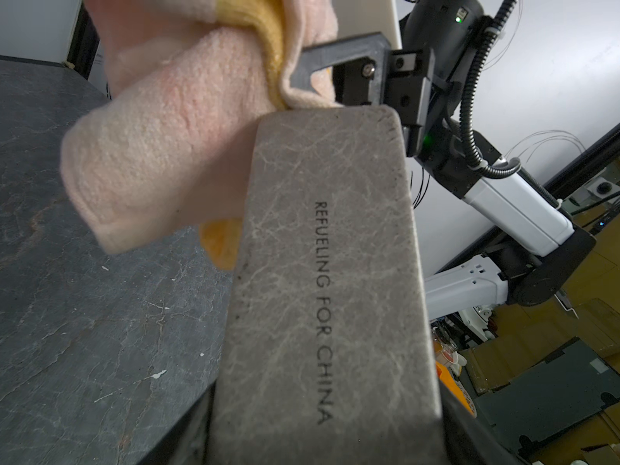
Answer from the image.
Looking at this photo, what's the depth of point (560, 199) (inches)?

22.6 inches

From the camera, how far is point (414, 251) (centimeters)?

9.5 centimeters

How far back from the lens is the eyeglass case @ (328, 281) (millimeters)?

94 millimeters

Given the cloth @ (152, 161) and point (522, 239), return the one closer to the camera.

the cloth @ (152, 161)

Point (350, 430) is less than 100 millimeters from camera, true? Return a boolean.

true

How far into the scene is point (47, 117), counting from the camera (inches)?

18.5 inches

